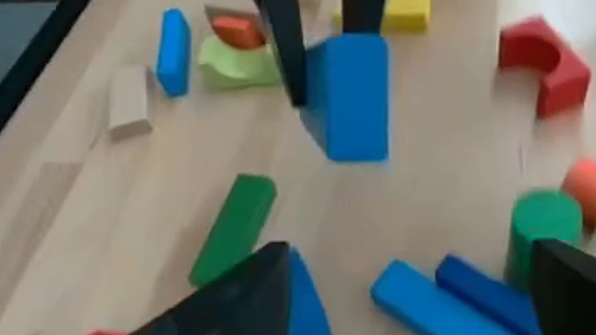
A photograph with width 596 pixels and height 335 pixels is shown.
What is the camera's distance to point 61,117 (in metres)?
0.454

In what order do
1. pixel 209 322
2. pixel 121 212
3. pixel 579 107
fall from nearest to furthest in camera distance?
pixel 209 322 → pixel 579 107 → pixel 121 212

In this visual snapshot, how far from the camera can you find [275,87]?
0.416 m

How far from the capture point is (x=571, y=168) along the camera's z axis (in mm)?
285

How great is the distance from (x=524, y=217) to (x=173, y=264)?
8.23 inches

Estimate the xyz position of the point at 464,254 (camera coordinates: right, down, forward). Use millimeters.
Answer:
(94, 49, 300)

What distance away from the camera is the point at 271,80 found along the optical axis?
1.366 feet

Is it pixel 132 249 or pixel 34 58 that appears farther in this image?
pixel 34 58

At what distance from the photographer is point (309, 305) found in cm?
29.5

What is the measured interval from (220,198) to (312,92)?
22.0 cm

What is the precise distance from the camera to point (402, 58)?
402 mm

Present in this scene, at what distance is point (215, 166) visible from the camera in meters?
0.384

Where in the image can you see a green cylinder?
[540, 234]

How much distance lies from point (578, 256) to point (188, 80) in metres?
0.385

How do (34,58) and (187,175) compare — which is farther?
(34,58)

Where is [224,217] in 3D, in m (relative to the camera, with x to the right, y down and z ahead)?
(-0.043, 0.030, 0.339)

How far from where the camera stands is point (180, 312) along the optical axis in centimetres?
7.7

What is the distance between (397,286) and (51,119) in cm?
31.5
